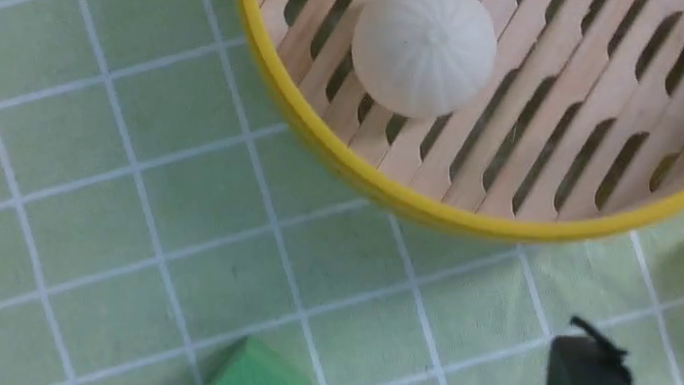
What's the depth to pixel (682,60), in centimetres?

34.7cm.

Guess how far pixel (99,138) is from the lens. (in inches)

14.0in.

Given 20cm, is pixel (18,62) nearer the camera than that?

No.

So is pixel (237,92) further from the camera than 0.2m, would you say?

Yes.

